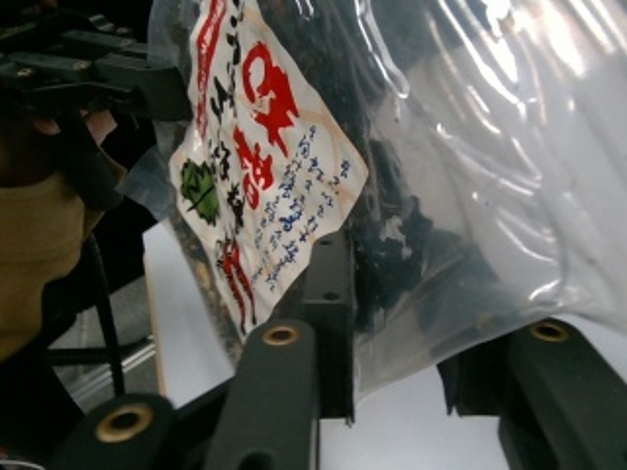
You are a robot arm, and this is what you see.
(1) If I'm looking through this camera, how far away is pixel column 36, row 42?
Options: 22.1 cm | 15.1 cm
Solution: 22.1 cm
(2) Pixel column 91, row 71 from pixel column 524, row 339, distance?
Options: 20.0 cm | 7.3 cm | 4.4 cm | 12.0 cm
Solution: 20.0 cm
(3) Looking at this photo, what's the depth of pixel column 91, row 71?
Options: 19.1 cm | 10.7 cm
Solution: 19.1 cm
(4) Give me the depth of pixel column 524, row 339.
Options: 6.8 cm | 10.4 cm
Solution: 6.8 cm
(5) Say whether pixel column 194, row 347 is located less than 50 cm from the camera that shot this.
Options: Yes | No
Solution: Yes
